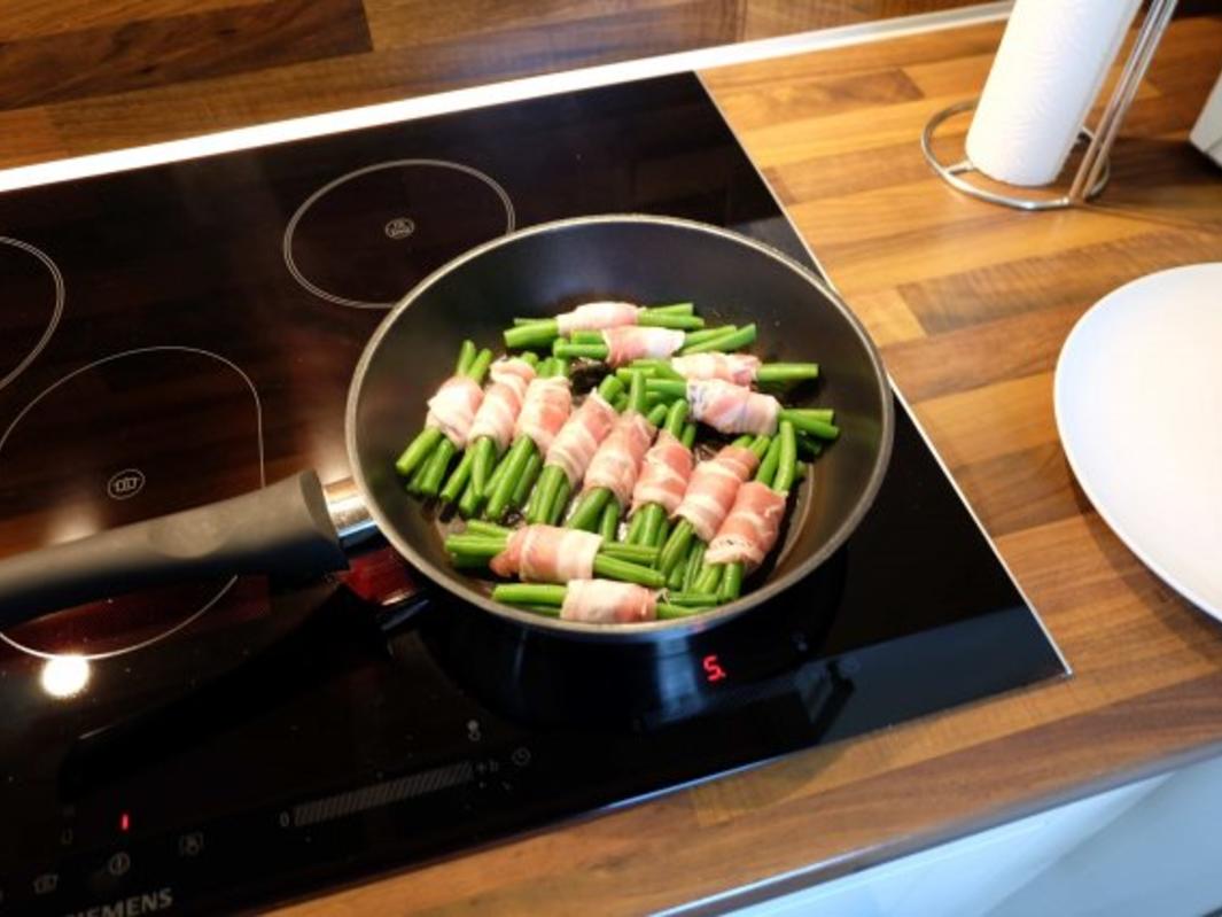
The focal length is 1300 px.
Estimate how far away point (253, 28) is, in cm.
91.8
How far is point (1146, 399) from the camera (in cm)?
77.5
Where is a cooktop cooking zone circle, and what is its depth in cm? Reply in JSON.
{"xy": [391, 227], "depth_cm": 90.9}
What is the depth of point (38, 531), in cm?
74.8
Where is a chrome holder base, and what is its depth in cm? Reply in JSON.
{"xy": [991, 194], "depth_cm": 91.4}
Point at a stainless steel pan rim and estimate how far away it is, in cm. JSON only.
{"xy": [653, 624], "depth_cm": 63.7}
